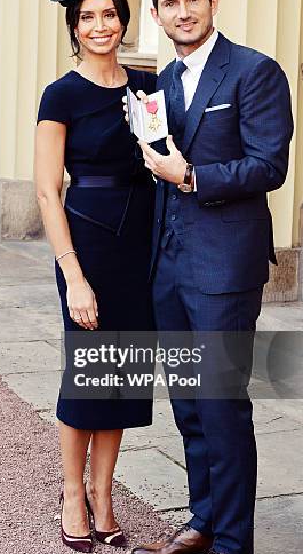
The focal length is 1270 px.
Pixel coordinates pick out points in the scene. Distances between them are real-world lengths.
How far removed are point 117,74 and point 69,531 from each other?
1586mm

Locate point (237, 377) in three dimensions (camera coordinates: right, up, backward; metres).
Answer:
(0.27, -0.31, -3.97)

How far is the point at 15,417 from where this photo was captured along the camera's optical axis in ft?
19.7

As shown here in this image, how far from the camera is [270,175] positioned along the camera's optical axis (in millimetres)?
3801

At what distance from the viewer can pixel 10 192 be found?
1135 centimetres

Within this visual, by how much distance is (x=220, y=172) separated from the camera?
3.81m

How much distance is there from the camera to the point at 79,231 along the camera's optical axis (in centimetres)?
426

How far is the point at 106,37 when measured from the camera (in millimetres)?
4183

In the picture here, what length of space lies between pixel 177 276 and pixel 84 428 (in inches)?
27.7

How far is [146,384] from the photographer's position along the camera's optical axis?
444cm

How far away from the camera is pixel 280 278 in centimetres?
802

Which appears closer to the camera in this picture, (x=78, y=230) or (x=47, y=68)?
(x=78, y=230)

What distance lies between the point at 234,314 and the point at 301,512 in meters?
1.17

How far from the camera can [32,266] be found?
10192 mm

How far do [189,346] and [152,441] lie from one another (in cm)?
163

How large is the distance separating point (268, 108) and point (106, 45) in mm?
687

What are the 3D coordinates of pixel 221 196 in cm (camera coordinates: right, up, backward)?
(21, 24, -383)

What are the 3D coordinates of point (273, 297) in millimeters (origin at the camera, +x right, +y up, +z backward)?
(773, -126, -8010)

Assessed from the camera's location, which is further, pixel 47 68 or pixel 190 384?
pixel 47 68

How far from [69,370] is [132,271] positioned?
415 millimetres

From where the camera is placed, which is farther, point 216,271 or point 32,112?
point 32,112
